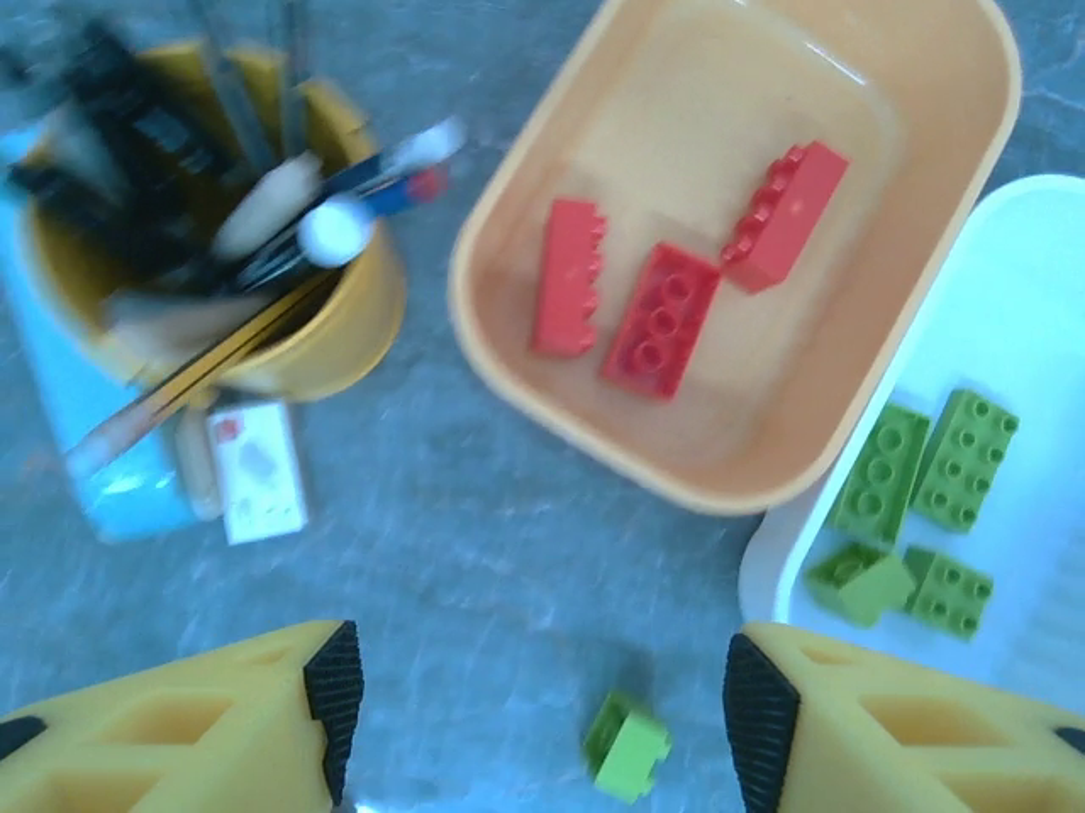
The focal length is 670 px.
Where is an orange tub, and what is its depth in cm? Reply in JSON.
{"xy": [712, 102], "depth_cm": 31.5}
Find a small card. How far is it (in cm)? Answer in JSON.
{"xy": [258, 471], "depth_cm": 27.6}
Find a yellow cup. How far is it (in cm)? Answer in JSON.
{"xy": [348, 314], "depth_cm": 20.3}
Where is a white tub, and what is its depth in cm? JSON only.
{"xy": [1034, 322], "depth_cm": 32.8}
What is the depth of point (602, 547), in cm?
30.5
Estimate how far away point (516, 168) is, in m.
0.239
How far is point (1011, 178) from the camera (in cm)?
33.4
